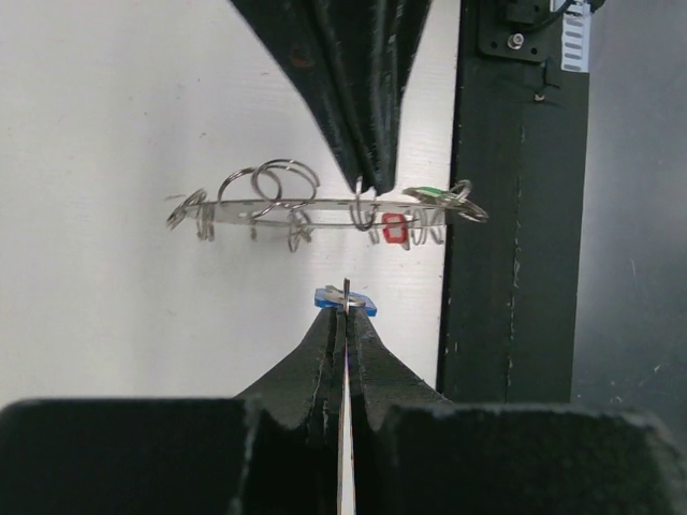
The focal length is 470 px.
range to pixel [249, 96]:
39.2 cm
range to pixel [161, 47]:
38.2 cm
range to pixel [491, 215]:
42.4 cm
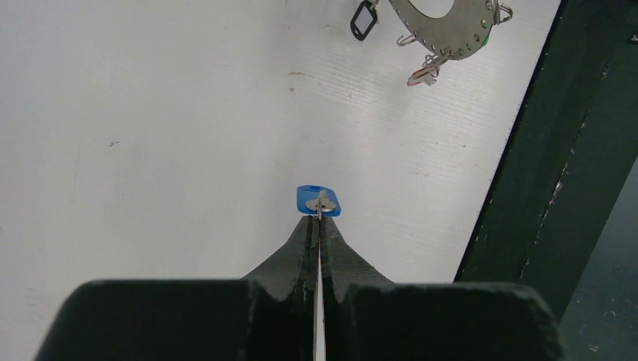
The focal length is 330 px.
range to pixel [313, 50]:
33.4 cm
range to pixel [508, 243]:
36.4 cm
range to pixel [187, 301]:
3.2 cm
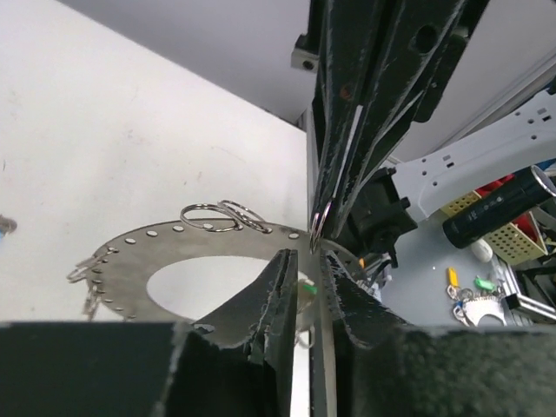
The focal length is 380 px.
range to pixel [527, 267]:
287.2 cm
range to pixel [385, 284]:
57.6 cm
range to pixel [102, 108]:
47.7 cm
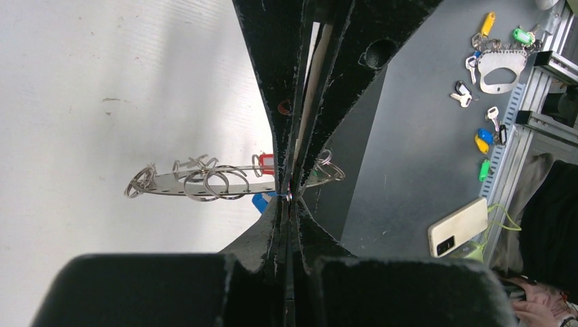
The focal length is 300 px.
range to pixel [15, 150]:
31.3 cm
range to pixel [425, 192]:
57.5 cm
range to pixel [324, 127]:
10.4 cm
